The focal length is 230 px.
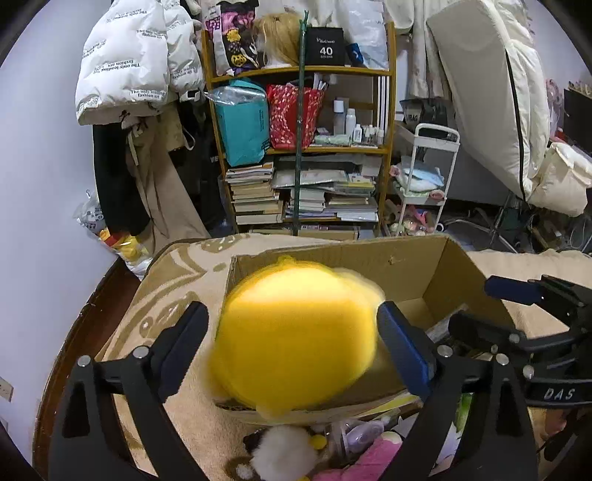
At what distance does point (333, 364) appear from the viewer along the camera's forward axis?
101 millimetres

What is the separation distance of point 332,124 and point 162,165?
2.428 feet

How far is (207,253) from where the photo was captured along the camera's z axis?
0.411 meters

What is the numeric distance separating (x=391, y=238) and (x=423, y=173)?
28.75 inches

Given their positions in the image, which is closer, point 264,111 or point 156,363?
point 156,363

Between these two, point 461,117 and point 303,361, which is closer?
point 303,361

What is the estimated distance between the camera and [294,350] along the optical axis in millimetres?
105

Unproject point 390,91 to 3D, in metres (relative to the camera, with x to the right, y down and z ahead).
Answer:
(0.356, -0.544, 0.639)

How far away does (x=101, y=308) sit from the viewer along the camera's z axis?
77.7 centimetres

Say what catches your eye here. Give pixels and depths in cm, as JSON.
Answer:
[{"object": "crowded bookshelf", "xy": [307, 178], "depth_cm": 92.6}, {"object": "round yellow plush", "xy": [296, 340], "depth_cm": 10.7}, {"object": "open cardboard box", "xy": [370, 259], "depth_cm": 23.2}]

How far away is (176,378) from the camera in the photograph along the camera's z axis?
0.223 ft

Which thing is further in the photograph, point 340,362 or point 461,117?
point 461,117

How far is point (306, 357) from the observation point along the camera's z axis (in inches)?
4.11

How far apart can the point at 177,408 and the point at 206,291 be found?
18.1 cm

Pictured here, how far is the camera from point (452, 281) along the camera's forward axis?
216mm

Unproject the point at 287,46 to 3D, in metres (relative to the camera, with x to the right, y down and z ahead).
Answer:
(-0.019, -0.705, 0.599)

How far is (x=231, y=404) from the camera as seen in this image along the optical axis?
10.2 cm

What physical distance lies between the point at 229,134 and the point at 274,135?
0.558 ft
